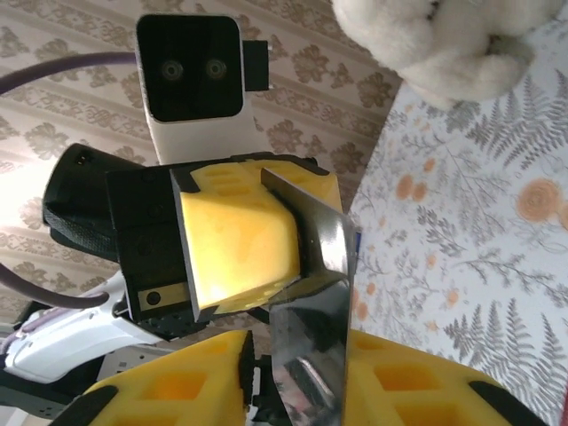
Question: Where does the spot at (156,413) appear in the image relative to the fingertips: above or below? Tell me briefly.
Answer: In the image, the spot at (156,413) is below the fingertips.

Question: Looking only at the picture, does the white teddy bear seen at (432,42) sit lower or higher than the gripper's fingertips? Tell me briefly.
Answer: In the picture, the white teddy bear seen at (432,42) appears higher than the gripper's fingertips.

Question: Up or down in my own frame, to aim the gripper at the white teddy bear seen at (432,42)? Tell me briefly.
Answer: Move the gripper up.

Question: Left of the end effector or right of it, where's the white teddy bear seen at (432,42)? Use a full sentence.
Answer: From the hand's current position, the white teddy bear seen at (432,42) is to the right.

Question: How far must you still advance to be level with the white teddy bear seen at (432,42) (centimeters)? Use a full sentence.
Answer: Along where the gripper points, the separation between its tips and the white teddy bear seen at (432,42) is 32.4 cm.

